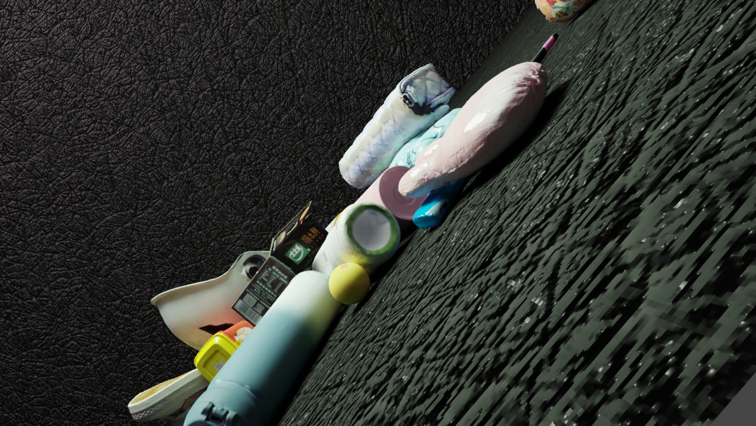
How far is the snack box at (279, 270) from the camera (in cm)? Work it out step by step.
Edge pixels: (317, 223), (236, 312)
True size ≈ 15.0 cm
Apparent size = √((317 - 236)² + (312 - 223)²) = 120 px
Focal length ≈ 540 px
Depth = focal length · true size / apparent size = 540 · 15.0 / 120 = 67.5 cm
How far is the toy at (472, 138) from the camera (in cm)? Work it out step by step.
Edge pixels: (404, 196), (543, 67)
True size ≈ 17.0 cm
Apparent size = √((543 - 404)² + (196 - 67)²) = 190 px
Depth = focal length · true size / apparent size = 540 · 17.0 / 190 = 48.3 cm
